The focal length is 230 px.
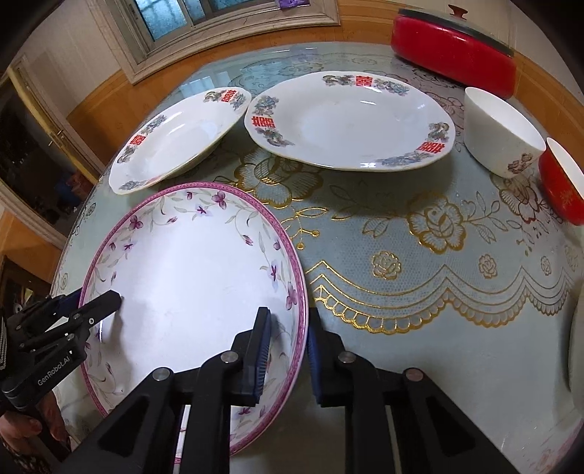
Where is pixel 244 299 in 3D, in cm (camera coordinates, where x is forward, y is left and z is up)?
(14.2, 2.9, -3.0)

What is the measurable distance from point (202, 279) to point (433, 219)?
0.608ft

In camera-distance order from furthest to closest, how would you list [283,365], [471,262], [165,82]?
[165,82]
[471,262]
[283,365]

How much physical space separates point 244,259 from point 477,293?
0.577 feet

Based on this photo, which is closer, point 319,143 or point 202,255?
point 202,255

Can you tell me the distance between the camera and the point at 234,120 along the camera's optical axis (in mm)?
217

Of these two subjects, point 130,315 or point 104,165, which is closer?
point 130,315

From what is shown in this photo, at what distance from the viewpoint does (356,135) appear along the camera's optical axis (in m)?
0.20

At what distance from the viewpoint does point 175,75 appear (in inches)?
39.46

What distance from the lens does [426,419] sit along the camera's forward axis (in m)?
0.04

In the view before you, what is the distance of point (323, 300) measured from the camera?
0.14m

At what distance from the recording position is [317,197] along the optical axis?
18.1 cm

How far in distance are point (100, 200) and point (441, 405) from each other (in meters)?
0.47

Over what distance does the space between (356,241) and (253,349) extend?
10.7 centimetres

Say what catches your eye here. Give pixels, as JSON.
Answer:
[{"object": "small white ceramic bowl", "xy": [500, 134]}]

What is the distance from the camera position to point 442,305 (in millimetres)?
125

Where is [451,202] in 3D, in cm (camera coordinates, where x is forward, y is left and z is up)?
(15.3, -14.3, 4.5)

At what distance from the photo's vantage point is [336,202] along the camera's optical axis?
0.17 m
